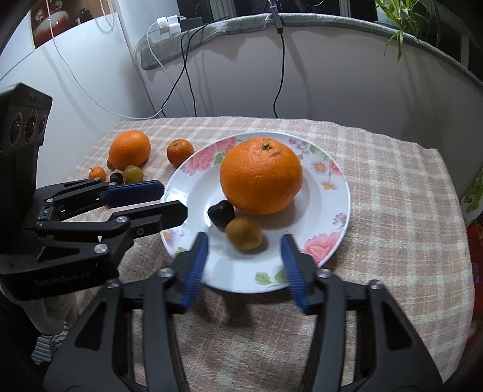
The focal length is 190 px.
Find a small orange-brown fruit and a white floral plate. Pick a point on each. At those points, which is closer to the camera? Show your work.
Small orange-brown fruit: pixel (180, 150), depth ≈ 23.7 cm
White floral plate: pixel (317, 215), depth ≈ 15.0 cm
Depths: 15.0 < 23.7
Closer: white floral plate
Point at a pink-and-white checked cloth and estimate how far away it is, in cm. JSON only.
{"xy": [398, 225], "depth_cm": 14.0}
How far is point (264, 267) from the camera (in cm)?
12.7
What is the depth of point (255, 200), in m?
0.144
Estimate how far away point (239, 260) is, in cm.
14.1
